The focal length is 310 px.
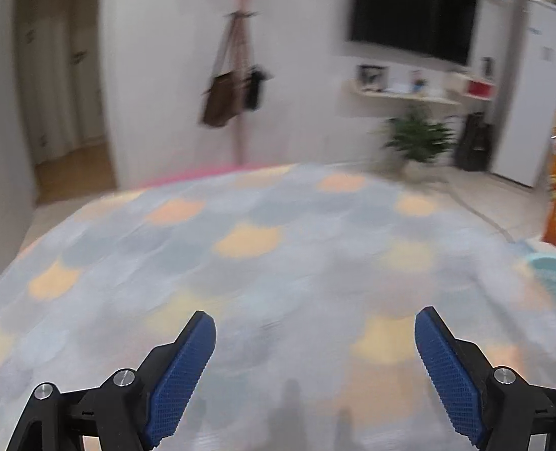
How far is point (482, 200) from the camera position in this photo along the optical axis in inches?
75.80

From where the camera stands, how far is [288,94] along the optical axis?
67.70 inches

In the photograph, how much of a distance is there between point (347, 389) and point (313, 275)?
10.4cm

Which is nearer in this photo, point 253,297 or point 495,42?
point 253,297

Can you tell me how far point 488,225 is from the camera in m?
1.650

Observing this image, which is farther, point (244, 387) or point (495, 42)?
point (495, 42)

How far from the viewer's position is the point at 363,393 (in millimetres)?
171

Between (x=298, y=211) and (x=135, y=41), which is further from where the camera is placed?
(x=135, y=41)

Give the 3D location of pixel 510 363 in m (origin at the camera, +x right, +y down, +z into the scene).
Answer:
(0.174, 0.106, 0.170)

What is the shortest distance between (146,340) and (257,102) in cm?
143.0

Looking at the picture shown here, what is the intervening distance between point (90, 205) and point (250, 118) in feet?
5.013

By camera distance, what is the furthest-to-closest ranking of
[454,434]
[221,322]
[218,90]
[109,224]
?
[218,90], [109,224], [221,322], [454,434]

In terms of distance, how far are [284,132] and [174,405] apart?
6.184ft

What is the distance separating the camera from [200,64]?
1.476 metres

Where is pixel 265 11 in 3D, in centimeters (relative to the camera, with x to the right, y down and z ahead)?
(-10.3, -115.8, 140.2)

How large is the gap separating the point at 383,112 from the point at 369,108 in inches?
4.68

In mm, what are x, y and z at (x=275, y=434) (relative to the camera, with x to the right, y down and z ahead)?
(-5, 120, 151)

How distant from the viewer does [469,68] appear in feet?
6.242

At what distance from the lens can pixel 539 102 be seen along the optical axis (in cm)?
174.3

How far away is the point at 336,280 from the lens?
0.823 ft

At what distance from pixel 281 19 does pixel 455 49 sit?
1.302 m

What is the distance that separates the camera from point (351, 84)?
1.774m

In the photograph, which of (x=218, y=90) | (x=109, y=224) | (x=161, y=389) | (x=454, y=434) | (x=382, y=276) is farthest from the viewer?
(x=218, y=90)
